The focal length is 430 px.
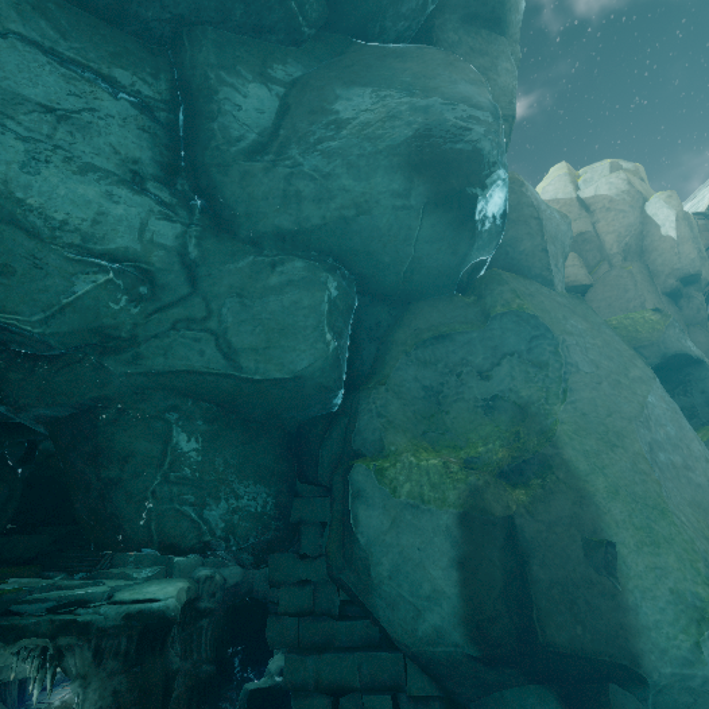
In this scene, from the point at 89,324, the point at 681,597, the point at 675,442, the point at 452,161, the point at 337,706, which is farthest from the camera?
the point at 337,706

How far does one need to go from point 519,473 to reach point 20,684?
34.2m

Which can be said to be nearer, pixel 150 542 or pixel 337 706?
pixel 150 542

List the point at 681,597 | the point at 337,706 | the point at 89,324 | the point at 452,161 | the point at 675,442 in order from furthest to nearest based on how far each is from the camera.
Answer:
the point at 337,706 > the point at 675,442 > the point at 452,161 > the point at 89,324 > the point at 681,597

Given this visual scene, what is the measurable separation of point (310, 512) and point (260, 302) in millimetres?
3776

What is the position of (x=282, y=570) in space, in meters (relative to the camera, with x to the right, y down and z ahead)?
(-1.20, 3.52, 7.19)

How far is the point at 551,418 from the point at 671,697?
2.58m

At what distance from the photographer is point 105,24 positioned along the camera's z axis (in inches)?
205

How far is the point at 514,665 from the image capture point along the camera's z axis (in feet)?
13.1

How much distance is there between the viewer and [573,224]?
28.1m

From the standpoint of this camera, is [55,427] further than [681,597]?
Yes

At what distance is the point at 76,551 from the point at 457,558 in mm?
29454

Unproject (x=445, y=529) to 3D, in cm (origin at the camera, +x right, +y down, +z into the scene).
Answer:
(89, 171, 439)

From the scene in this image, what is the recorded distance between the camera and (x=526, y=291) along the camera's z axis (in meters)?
6.90

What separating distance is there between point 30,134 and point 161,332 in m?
2.60

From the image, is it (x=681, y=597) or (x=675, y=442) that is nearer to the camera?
(x=681, y=597)

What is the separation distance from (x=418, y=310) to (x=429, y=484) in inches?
123

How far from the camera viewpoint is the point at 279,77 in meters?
5.89

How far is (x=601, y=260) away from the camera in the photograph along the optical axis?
87.4 feet

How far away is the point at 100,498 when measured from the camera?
594 cm

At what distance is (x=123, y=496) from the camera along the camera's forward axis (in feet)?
19.0

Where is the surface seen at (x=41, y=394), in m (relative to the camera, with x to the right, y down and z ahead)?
(-4.17, 0.52, 5.58)

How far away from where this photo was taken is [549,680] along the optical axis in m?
4.00
